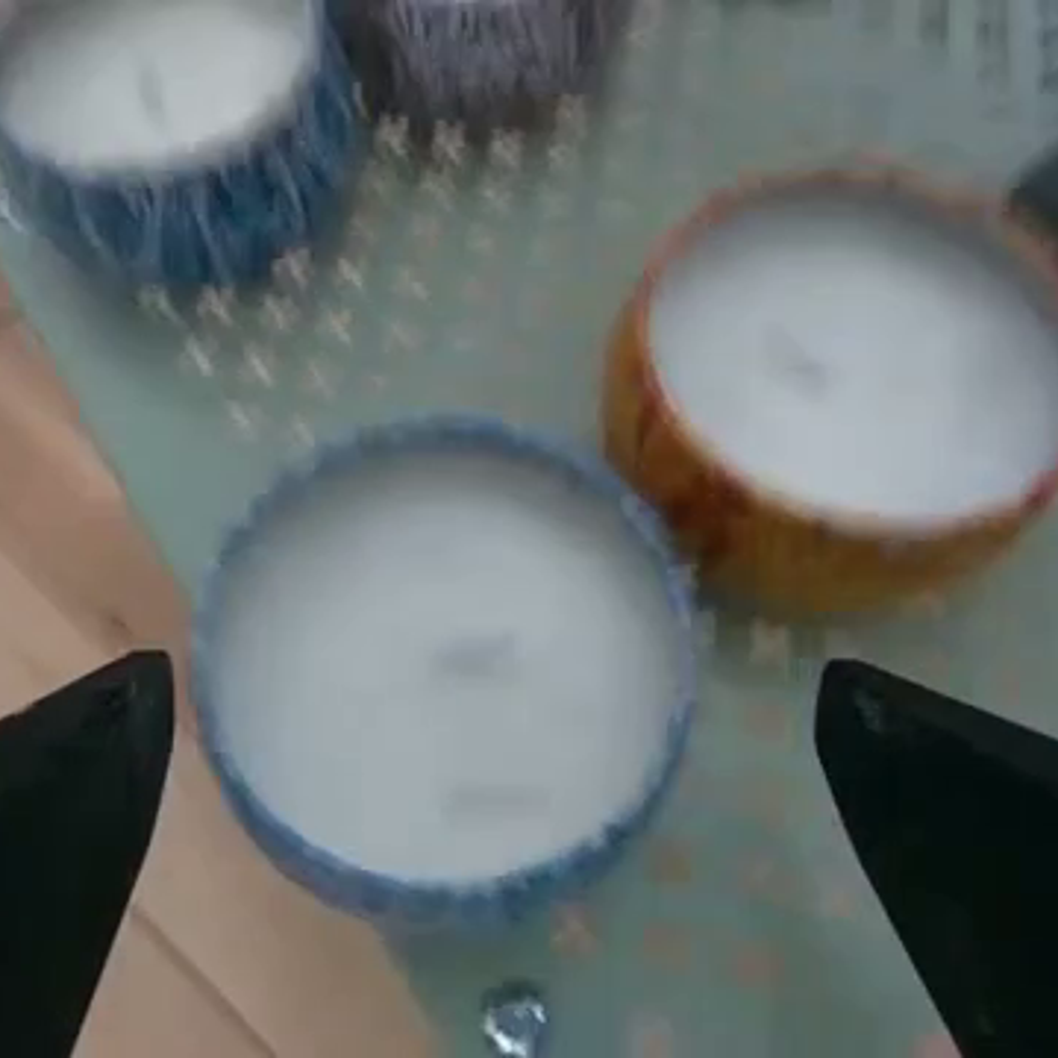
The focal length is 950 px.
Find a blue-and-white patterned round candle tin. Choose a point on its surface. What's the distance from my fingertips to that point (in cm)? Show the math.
Where the fingertips would meet: pixel (505, 693), depth: about 10.9 cm
Blue-and-white patterned round candle tin: pixel (445, 621), depth: about 12.0 cm
Ahead = object depth - fingertip depth = 12.0 - 10.9 = 1.1 cm
Right of the fingertips: about -0.7 cm
Down from the fingertips: about -0.7 cm
Straight-line distance = sqrt(ahead^2 + right^2 + down^2) = sqrt(1.1^2 + (-0.7)^2 + (-0.7)^2) = 1.5 cm
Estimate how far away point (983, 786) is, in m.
0.08
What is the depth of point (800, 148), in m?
0.18
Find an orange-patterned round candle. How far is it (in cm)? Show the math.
Pixel: (856, 371)
Edge pixels: (712, 201), (994, 555)
Span in pixels = sqrt((994 - 712)^2 + (555 - 201)^2) = 453 px
Actual span: about 6.1 cm
Distance = focal length * actual span / span in pixels = 950 * 6.1 / 453 = 12.8 cm
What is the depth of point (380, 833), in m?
0.11
